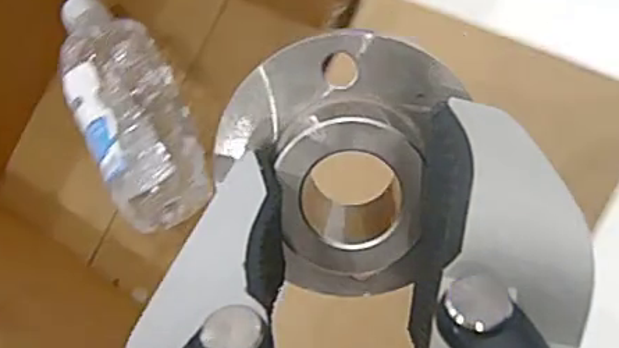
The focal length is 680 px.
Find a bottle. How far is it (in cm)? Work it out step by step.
Position in the image: (121, 92)
Edge pixels: (80, 129), (177, 86)
Size in pixels = sqrt((177 - 80)^2 + (129 - 86)^2) = 106 px
Actual size: about 6.7 cm
Distance from the camera = focal length * actual size / size in pixels = 680 * 6.7 / 106 = 43.0 cm
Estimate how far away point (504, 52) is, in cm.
23.8
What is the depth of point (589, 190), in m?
0.214
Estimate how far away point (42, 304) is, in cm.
38.8
